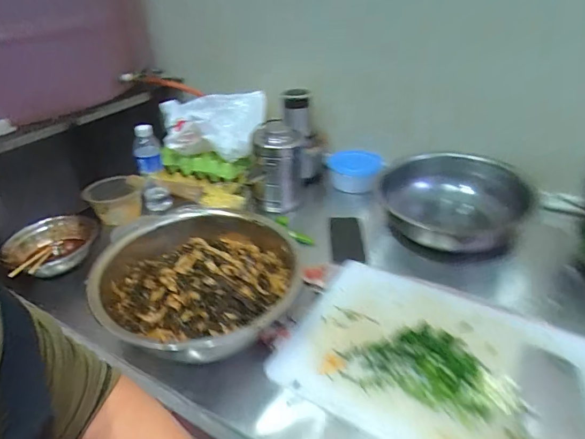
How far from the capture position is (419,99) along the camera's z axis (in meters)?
0.912

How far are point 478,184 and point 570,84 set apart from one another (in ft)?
1.116

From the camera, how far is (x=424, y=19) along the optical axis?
23.51 inches

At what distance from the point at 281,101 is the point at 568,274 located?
806 millimetres

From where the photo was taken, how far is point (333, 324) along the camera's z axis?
694 mm

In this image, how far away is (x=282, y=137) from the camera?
3.228 feet

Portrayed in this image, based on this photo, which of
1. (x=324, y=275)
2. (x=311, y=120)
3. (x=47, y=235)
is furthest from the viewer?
(x=311, y=120)

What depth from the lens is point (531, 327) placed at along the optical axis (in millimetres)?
667

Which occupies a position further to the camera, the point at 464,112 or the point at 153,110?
the point at 153,110

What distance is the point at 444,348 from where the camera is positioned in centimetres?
63.0

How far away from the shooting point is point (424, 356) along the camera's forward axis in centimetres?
62.3

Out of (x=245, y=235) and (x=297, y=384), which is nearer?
(x=297, y=384)

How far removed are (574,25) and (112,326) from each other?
3.431ft

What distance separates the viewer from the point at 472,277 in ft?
2.808

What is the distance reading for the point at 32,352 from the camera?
0.226m

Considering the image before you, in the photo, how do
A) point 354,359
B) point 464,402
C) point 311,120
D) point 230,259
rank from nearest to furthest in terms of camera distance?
point 464,402, point 354,359, point 230,259, point 311,120

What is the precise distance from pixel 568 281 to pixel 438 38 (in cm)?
52.3

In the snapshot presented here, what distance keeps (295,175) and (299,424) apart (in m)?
0.615

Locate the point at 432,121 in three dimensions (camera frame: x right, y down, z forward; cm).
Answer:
(35.0, -24.5, 101.3)

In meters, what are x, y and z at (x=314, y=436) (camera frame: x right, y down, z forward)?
(0.030, 0.292, 0.537)

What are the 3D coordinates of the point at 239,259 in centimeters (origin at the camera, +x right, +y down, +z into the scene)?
(-10.0, 7.6, 74.0)

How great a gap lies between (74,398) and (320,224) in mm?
831

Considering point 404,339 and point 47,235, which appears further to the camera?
point 47,235
